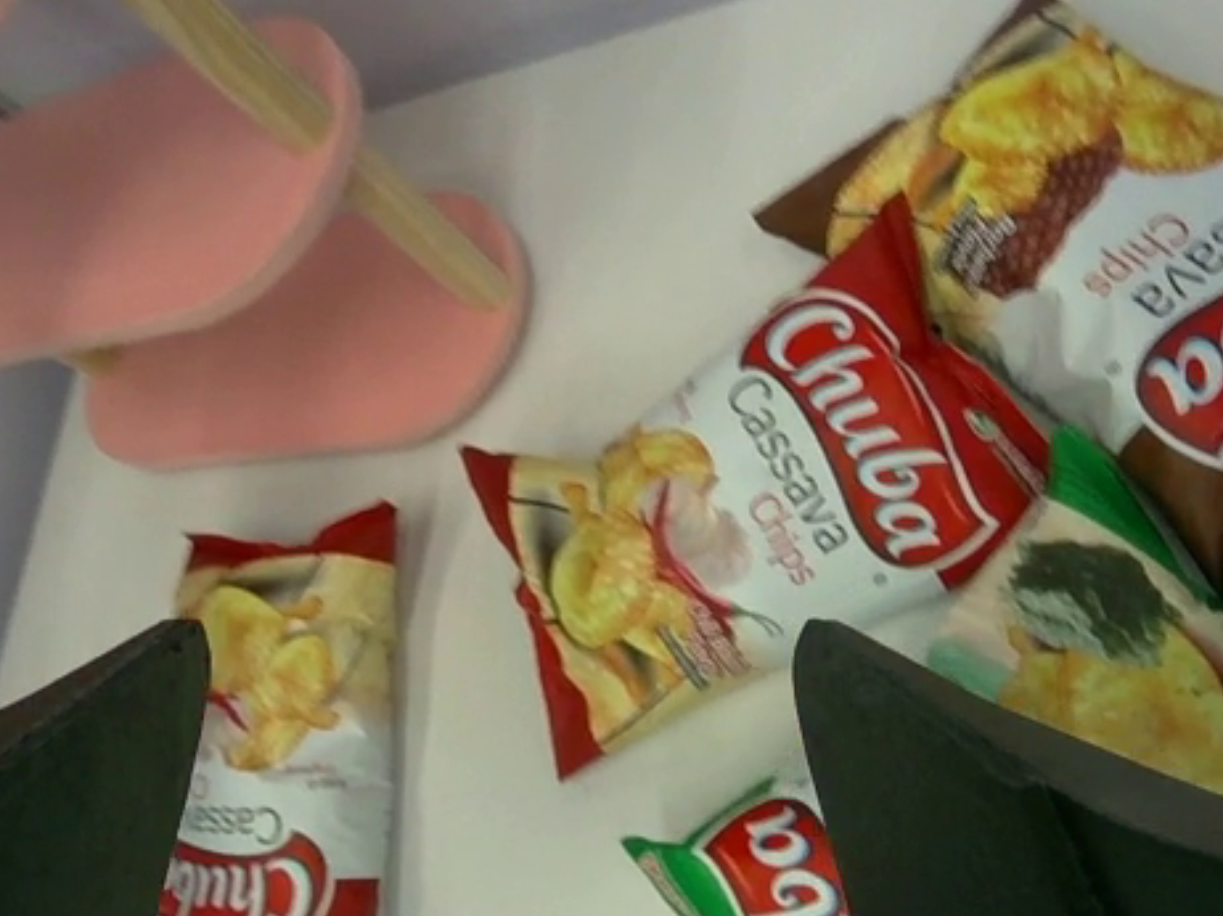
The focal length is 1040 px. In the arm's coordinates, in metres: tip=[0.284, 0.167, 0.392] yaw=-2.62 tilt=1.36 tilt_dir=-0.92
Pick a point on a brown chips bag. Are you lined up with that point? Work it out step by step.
Brown chips bag: pixel (1129, 234)
Where the gripper would land if it went straight down: (979, 876)
Gap right in the image ≈ 0.115 m
Gap up in the image ≈ 0.221 m
Image right, in the arm's axes = (cos(yaw), sin(yaw)) = (cos(-2.62), sin(-2.62)) = (-0.867, -0.498)
Image up, in the arm's axes = (-sin(yaw), cos(yaw)) = (0.498, -0.867)
Move = gap right × image right + gap up × image up = 0.115 × (-0.867, -0.498) + 0.221 × (0.498, -0.867) = (0.010, -0.249) m
Goal = tip + move = (0.284, 0.167) + (0.010, -0.249) = (0.294, -0.082) m
Length of the move = √(0.010² + (-0.249)²) = 0.249 m
Lined up (within 0.02 m)? 0.249 ≥ 0.02, so no
